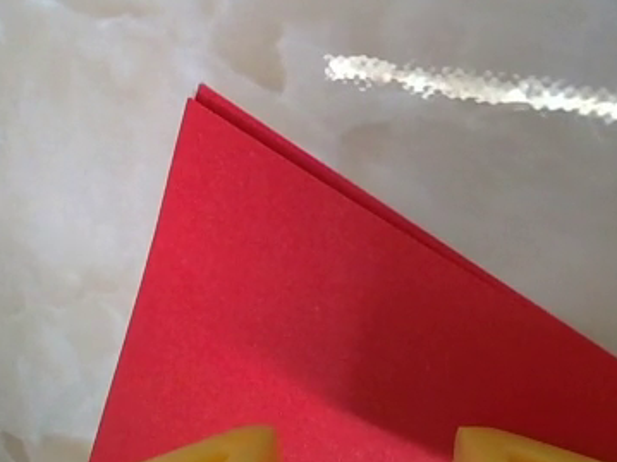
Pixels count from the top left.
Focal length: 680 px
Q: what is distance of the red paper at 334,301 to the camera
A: approximately 0.100 m
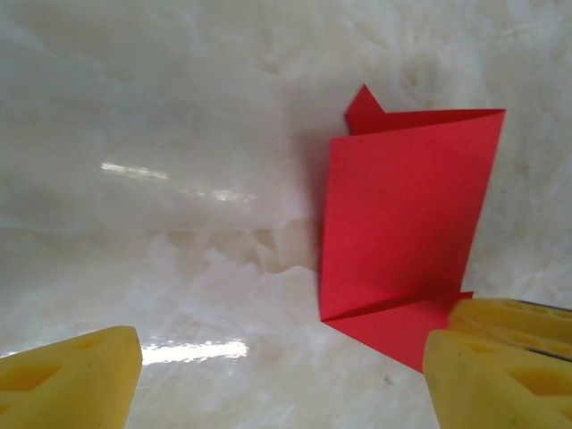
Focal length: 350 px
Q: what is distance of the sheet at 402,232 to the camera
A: approximately 0.171 m
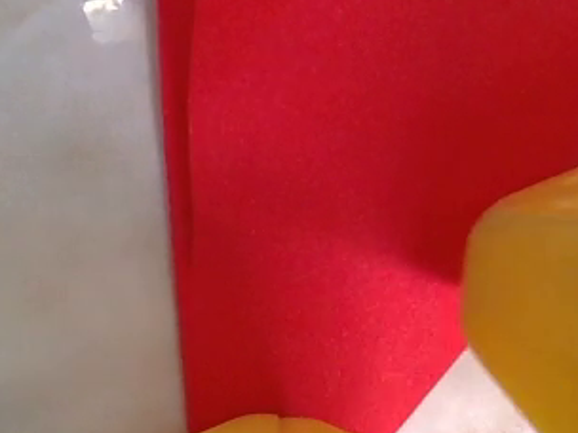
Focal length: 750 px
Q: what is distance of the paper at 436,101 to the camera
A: approximately 0.092 m
